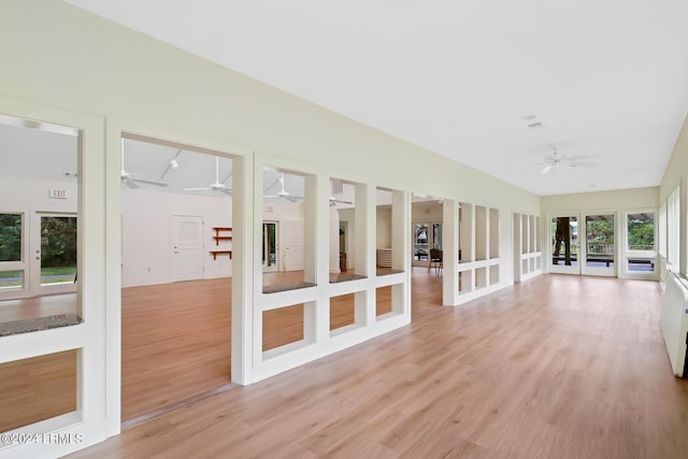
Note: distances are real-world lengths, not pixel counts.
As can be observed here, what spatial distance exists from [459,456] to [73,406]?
2.88 meters

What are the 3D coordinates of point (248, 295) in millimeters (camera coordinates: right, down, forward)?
(-847, 584, 3191)

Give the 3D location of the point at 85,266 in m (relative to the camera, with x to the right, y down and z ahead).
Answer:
(-1.64, 0.23, 2.27)

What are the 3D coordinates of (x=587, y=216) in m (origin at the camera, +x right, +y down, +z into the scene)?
(7.87, -0.42, 11.59)

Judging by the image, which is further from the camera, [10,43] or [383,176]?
[383,176]

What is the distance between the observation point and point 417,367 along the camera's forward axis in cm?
360

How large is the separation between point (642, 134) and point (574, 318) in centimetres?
288

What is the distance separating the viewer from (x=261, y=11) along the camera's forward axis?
7.68 feet

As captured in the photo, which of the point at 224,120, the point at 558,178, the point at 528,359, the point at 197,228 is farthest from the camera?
the point at 197,228

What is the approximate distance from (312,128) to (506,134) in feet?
9.81

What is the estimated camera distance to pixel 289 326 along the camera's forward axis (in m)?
5.21

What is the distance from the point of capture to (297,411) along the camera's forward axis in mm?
2707

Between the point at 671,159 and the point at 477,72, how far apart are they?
588 centimetres

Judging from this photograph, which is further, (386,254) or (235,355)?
(386,254)

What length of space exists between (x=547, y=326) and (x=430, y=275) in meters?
6.21

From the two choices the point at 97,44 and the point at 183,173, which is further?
the point at 183,173

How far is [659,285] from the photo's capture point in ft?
30.2

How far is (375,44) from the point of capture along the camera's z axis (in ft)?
8.96

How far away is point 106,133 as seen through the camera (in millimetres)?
2367

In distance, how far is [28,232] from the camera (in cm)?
773

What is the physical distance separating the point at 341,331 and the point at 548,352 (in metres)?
2.38

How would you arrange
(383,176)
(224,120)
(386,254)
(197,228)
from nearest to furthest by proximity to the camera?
(224,120) → (383,176) → (197,228) → (386,254)

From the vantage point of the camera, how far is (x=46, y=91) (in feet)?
7.06
